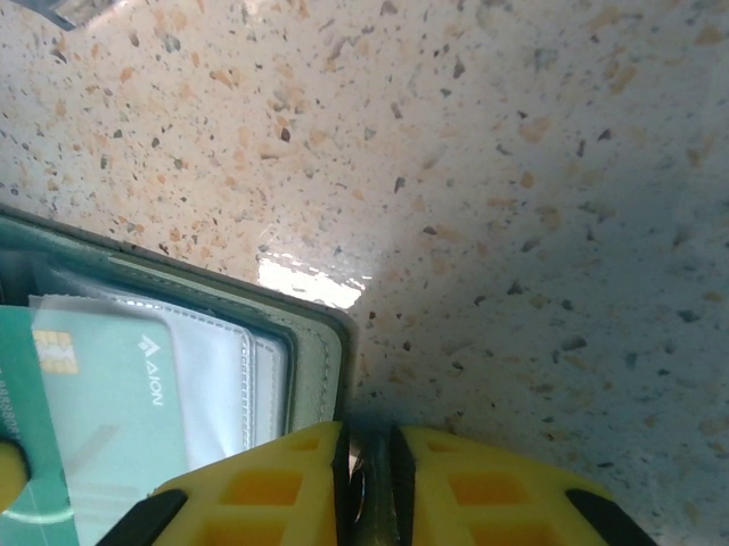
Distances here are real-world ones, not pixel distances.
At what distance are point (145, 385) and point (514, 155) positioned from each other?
0.090 meters

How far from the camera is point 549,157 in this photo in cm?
6.3

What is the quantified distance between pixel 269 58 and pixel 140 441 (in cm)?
9.2

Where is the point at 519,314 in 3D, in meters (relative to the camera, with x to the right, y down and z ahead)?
(0.025, 0.006, 0.072)

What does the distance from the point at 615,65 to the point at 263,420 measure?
87 mm

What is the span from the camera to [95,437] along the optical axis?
4.35 inches

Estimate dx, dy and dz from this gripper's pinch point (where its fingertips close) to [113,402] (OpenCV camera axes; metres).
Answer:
(-0.061, -0.005, 0.011)

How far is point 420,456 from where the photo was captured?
0.239 ft

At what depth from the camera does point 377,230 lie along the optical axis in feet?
0.252

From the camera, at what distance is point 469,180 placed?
68mm

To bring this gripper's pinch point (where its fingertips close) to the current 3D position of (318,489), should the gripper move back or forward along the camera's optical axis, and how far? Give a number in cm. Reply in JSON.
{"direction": "back", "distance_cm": 2.9}

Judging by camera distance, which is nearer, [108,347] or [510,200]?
[510,200]

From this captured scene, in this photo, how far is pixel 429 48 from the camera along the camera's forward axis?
0.210 ft

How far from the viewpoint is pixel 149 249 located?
0.325 ft

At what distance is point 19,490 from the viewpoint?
0.118 meters

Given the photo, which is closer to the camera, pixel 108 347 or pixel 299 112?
pixel 299 112

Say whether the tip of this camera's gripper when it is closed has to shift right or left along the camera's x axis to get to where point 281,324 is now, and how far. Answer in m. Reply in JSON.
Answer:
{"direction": "left", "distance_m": 0.018}

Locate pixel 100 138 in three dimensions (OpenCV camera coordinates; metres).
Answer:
(-0.056, -0.030, 0.093)

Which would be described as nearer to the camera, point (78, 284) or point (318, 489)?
point (318, 489)

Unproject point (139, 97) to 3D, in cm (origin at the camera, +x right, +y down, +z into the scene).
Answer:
(-4.4, -3.5, 8.6)

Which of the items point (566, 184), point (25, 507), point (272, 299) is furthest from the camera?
point (25, 507)

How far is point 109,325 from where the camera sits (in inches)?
3.77

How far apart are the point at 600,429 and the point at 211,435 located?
0.259 ft

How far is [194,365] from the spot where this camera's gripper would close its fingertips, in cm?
4.1

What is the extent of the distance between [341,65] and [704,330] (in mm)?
66

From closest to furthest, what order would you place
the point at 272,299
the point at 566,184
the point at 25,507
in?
the point at 566,184, the point at 272,299, the point at 25,507

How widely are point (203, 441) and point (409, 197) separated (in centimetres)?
7.3
